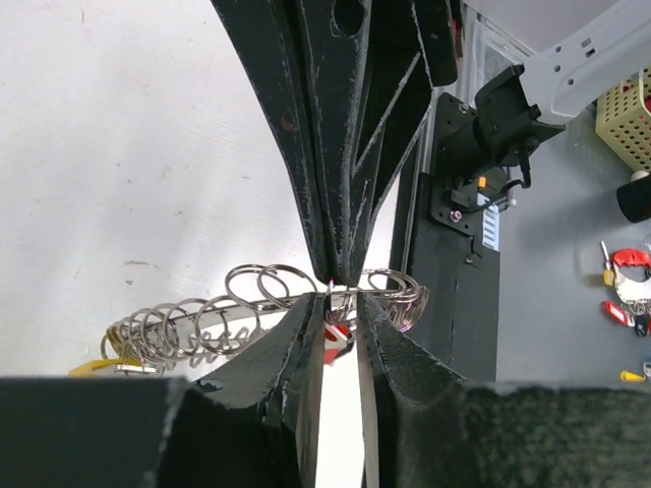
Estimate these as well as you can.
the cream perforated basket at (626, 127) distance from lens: 71.7cm.
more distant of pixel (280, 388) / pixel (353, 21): Pixel (353, 21).
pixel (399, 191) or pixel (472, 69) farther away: Pixel (472, 69).
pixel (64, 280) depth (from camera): 33.2cm.
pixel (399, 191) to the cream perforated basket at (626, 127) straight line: 49.0cm.
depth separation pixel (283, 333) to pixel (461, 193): 43.2cm.
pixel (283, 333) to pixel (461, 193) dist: 47.4cm.
